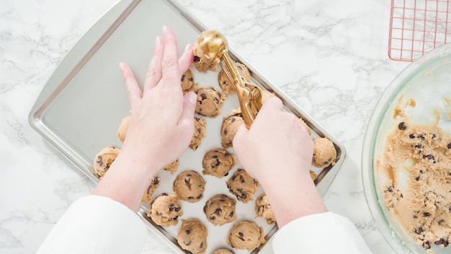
Query: Width across the cookie dough ball at (246,236), please. (Unit: centimeters)
Result: 4.5
Query: Next, the distance between the cookie dough ball at (246,236) and the gold cookie dough scoop at (226,63). (Unit: centimeters)
Result: 21.2
Query: Need depth of the cookie dough ball at (246,236) from the camera. (Unit: centimeters)
Result: 79.3
